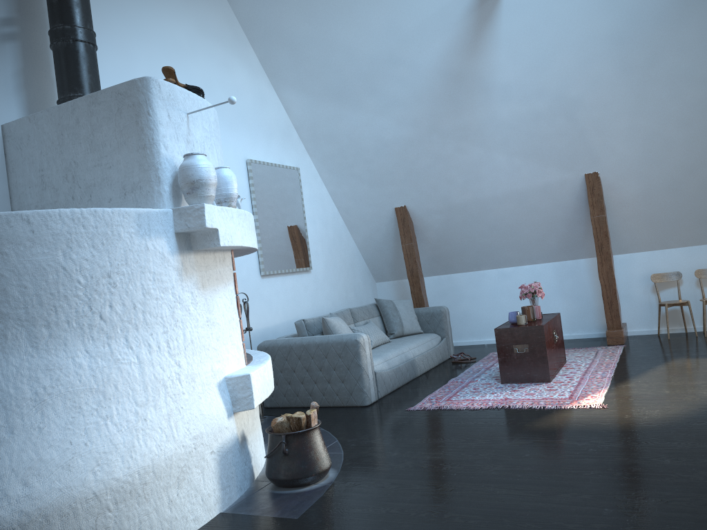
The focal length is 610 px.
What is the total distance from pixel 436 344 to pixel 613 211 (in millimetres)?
2444

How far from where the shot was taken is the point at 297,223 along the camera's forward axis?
6886 millimetres

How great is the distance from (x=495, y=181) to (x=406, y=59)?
1.71 metres

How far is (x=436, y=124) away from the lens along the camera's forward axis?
260 inches

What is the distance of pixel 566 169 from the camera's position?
6.56 meters

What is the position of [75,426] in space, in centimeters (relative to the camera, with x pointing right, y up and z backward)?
(-116, -68, -256)

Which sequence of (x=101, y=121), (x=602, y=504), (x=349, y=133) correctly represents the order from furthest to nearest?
1. (x=349, y=133)
2. (x=101, y=121)
3. (x=602, y=504)

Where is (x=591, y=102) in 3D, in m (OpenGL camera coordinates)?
(2.32, 1.59, -5.97)

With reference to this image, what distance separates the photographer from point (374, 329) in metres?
6.41

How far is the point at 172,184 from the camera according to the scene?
10.7 feet

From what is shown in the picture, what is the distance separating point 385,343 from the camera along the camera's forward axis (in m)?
6.52

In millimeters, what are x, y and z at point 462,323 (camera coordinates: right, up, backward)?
(1430, -767, -8049)

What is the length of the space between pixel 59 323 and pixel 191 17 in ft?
13.0

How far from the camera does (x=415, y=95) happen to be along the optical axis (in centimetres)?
643

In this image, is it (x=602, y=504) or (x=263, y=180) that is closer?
(x=602, y=504)

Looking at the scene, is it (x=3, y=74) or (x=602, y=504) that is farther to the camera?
(x=3, y=74)

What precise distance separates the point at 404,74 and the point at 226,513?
4.67 meters

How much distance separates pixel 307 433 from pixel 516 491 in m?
1.16

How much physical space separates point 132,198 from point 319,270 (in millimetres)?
4061

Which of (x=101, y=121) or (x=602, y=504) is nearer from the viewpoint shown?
(x=602, y=504)

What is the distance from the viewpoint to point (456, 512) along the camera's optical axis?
278 cm

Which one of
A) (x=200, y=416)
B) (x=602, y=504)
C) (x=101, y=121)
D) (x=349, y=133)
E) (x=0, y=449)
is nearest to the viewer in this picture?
(x=0, y=449)

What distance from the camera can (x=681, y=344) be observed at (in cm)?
616
